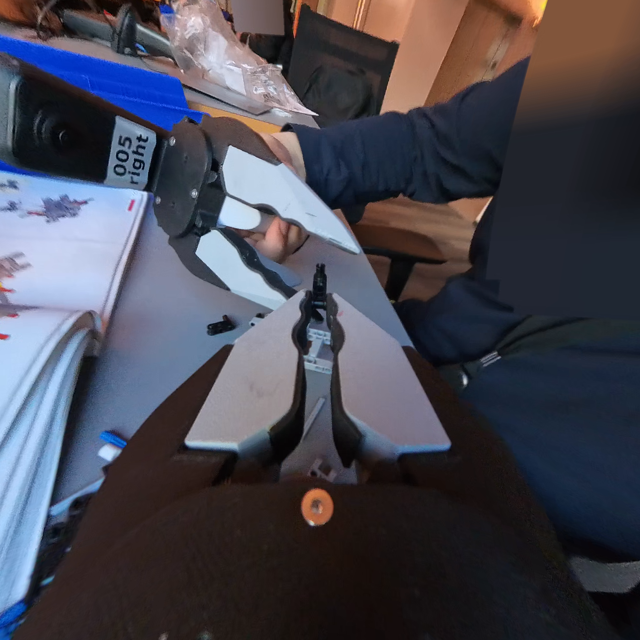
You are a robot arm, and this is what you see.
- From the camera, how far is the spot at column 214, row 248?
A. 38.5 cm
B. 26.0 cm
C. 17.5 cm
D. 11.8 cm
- C.
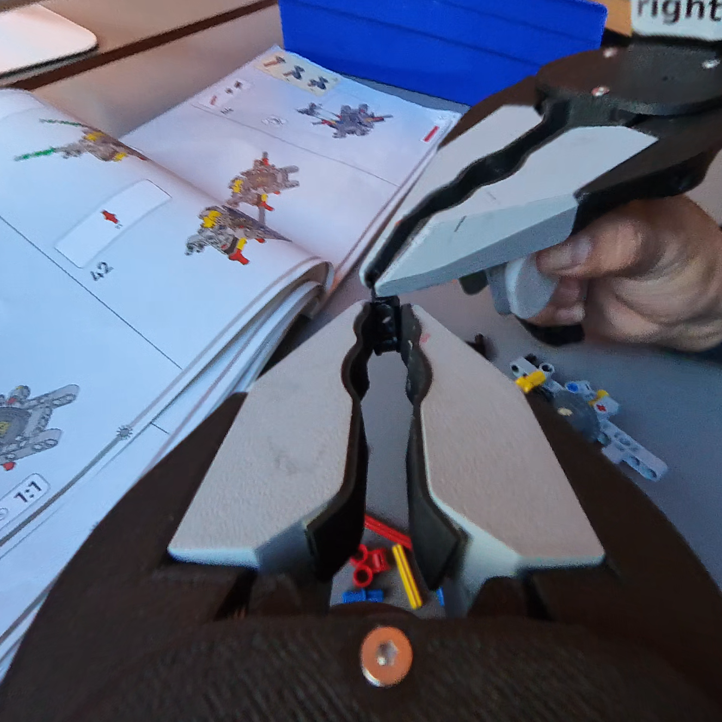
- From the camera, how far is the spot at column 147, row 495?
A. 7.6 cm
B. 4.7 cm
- A.
